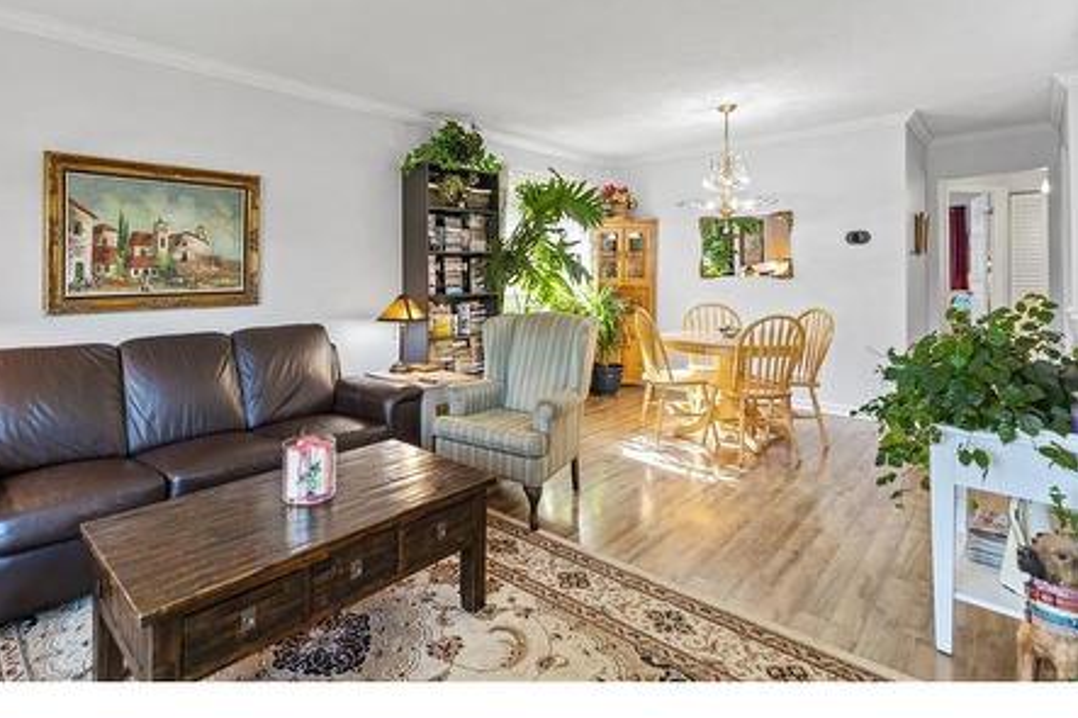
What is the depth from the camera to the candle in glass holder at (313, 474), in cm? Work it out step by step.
Opposite edges: (309, 433), (309, 506)
Actual size parallel to the image plane ≈ 23.3 cm
Apparent size = 506 − 433 = 73 px
Focal length ≈ 580 px
Depth = focal length × actual size / apparent size = 580 × 23.3 / 73 = 185.1 cm
